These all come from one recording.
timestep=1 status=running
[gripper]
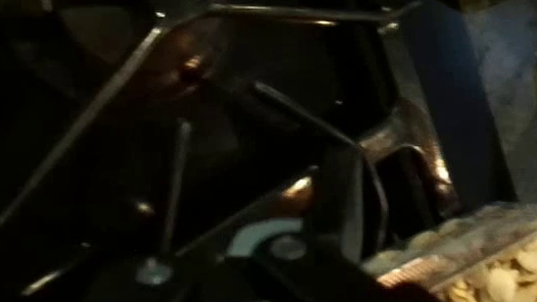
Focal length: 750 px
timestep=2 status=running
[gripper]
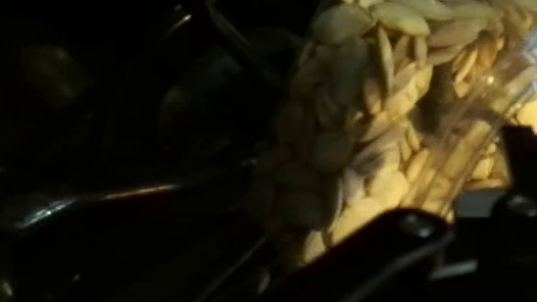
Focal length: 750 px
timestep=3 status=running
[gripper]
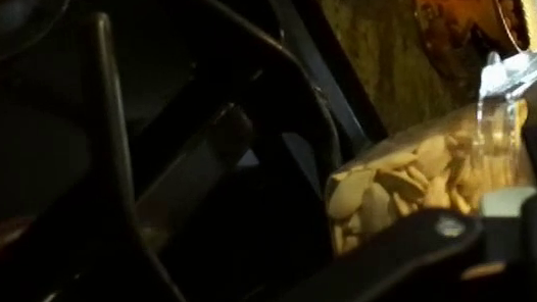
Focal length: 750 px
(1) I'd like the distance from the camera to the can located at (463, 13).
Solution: It's 49.0 centimetres away.
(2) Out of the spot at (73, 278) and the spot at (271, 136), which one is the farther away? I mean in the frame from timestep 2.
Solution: The more distant is the spot at (73, 278).
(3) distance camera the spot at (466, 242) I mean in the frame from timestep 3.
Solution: Looks like 11.5 centimetres.
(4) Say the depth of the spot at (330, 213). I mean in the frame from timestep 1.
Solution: 13.1 centimetres or so.
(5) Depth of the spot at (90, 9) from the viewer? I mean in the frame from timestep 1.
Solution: Looks like 29.4 centimetres.
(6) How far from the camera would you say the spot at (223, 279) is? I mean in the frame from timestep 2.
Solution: 28.8 centimetres or so.
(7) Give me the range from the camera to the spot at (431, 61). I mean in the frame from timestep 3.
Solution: 51.8 centimetres or so.
